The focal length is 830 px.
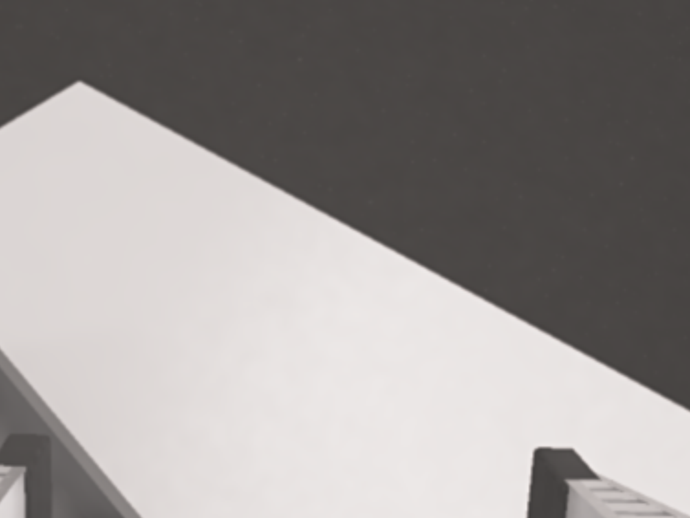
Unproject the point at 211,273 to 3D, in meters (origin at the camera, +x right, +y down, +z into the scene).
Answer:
(-0.095, 0.011, 0.584)

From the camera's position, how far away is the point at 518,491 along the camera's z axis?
20.76 inches

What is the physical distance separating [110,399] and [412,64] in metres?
2.400

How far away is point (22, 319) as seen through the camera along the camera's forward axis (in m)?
0.509

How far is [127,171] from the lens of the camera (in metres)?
0.637

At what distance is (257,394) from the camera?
0.521m

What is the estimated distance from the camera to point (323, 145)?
2292 millimetres

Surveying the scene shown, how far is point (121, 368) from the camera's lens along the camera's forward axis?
1.656 ft

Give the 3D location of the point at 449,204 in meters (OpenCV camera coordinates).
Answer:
(0.275, -0.147, 2.255)

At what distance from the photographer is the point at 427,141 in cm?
244.3

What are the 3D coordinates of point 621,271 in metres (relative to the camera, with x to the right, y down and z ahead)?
(0.711, 0.033, 2.245)

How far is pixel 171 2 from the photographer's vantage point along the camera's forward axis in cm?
263.3

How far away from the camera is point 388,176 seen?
2271 millimetres
